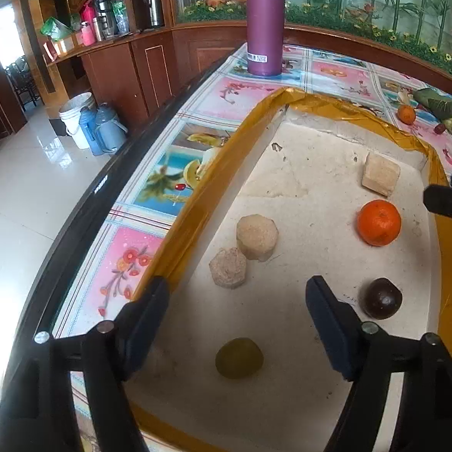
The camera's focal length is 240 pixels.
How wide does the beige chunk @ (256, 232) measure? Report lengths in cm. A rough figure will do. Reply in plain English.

Roughly 3 cm.

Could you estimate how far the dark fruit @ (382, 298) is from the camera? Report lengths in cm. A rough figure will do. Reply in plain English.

Looks like 12 cm.

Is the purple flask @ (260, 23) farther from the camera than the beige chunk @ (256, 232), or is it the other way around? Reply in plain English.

That's the purple flask.

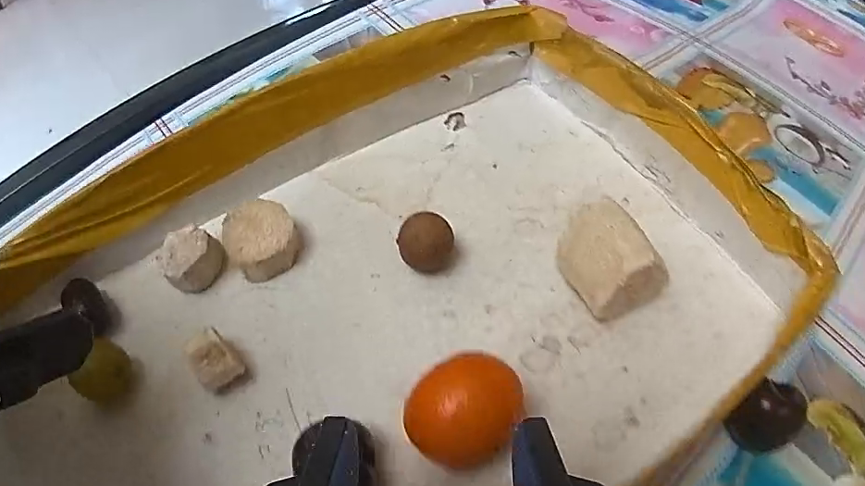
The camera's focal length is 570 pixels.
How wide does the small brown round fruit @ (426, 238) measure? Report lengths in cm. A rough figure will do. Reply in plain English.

Roughly 2 cm.

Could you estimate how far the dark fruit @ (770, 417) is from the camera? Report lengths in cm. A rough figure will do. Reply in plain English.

Looks like 16 cm.

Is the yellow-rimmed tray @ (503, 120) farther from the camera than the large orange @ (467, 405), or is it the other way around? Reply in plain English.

That's the yellow-rimmed tray.

